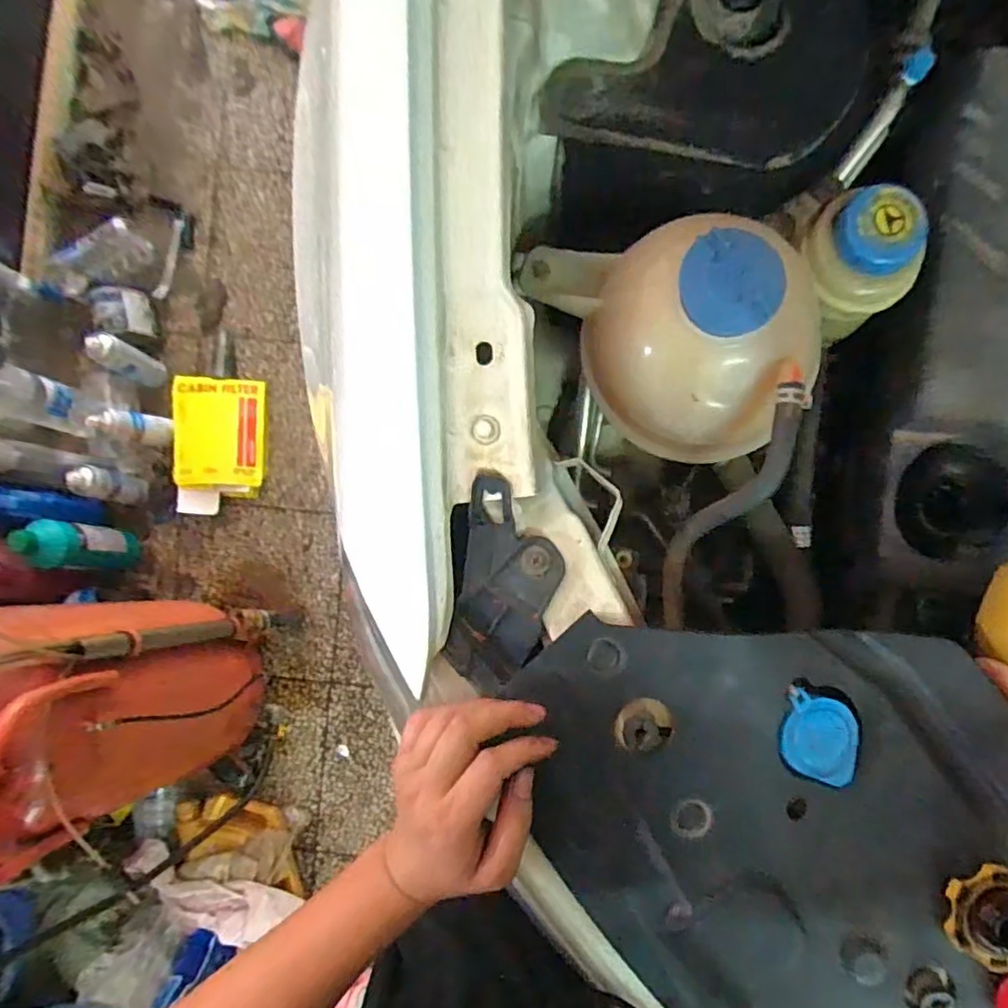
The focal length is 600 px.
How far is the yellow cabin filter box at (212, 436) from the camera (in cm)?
136.3
